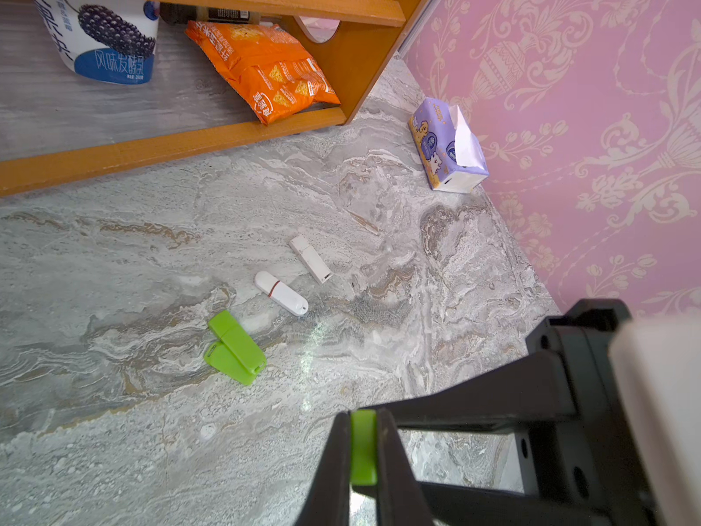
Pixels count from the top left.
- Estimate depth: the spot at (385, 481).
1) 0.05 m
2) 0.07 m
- 2
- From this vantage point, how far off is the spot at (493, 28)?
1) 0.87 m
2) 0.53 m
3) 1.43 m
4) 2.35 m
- 2
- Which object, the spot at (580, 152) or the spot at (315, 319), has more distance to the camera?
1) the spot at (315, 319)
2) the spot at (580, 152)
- 2
